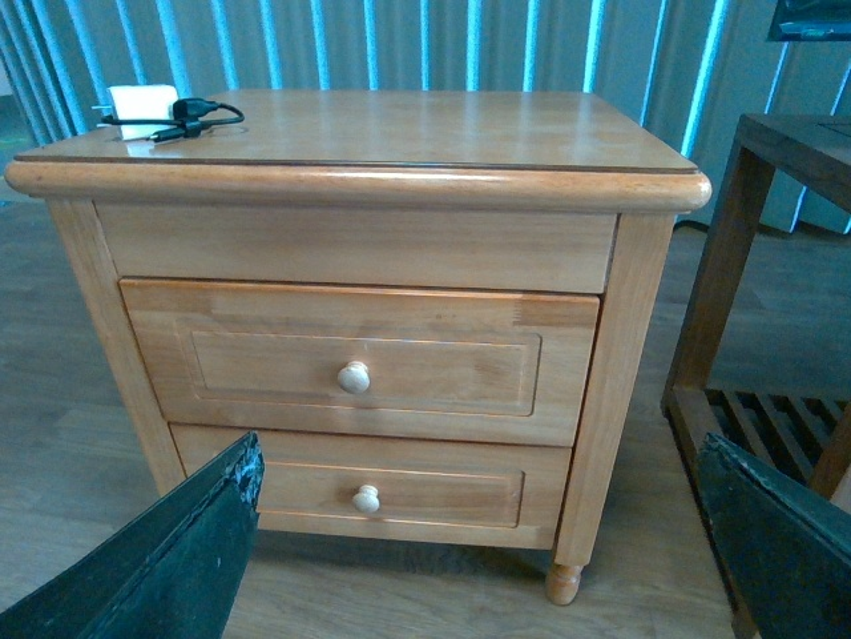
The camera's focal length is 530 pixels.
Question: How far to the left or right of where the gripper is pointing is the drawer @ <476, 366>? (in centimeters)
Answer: Maybe 3.1 centimeters right.

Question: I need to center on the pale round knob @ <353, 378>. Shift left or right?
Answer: Left!

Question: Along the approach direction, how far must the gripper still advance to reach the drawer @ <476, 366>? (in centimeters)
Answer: 27.7 centimeters more.

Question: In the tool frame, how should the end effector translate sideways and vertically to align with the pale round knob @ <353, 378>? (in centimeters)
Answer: Shift 6.8 centimeters left and 17.8 centimeters down.

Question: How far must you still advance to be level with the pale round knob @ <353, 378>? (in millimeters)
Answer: 269 millimeters.

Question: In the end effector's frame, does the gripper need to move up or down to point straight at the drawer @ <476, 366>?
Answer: It's down.

